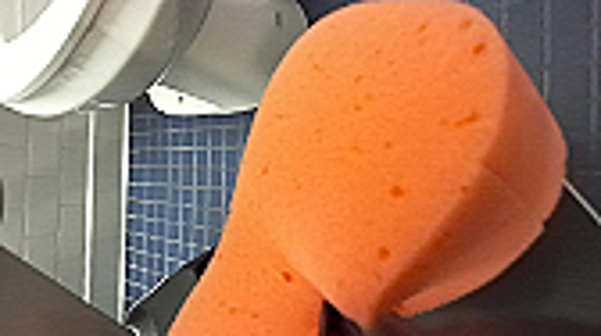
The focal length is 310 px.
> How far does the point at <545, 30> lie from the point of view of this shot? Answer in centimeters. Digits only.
45.3
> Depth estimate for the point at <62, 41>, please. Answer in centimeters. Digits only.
31.3
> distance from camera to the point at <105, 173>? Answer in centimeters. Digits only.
92.0
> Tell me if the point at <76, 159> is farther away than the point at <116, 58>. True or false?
true
